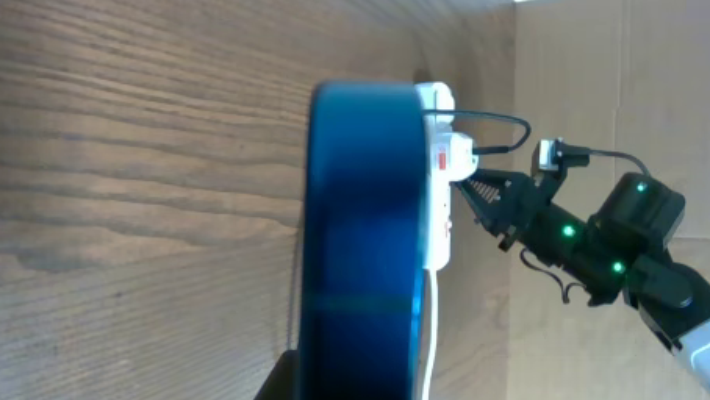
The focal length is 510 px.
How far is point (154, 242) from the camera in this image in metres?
0.28

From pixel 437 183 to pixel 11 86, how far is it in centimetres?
42.3

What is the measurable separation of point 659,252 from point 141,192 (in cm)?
48.2

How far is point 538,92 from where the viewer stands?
911mm

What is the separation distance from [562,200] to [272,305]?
2.241 ft

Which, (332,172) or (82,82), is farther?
(82,82)

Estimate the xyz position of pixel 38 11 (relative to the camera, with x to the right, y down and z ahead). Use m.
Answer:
(-0.139, -0.083, 0.218)

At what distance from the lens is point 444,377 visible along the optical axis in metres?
0.68

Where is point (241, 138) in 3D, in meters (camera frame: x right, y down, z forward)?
(-0.075, -0.040, 0.331)

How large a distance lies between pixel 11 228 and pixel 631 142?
2.838ft

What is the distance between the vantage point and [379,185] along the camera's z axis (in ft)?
0.18

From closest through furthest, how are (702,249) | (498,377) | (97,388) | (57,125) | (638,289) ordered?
1. (57,125)
2. (97,388)
3. (638,289)
4. (702,249)
5. (498,377)

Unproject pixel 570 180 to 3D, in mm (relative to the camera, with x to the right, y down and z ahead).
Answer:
(371, -34, 888)

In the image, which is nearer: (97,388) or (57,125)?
(57,125)

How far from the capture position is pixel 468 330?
0.76 metres

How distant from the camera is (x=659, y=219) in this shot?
50.8 centimetres

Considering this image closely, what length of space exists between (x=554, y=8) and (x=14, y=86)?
88.8cm

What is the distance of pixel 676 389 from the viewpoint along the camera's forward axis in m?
0.82

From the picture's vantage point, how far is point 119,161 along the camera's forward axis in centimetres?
25.5

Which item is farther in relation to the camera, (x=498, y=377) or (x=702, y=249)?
(x=498, y=377)

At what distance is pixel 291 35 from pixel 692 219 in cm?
71.8

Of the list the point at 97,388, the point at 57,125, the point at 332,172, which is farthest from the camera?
the point at 97,388

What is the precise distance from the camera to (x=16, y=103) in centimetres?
21.1
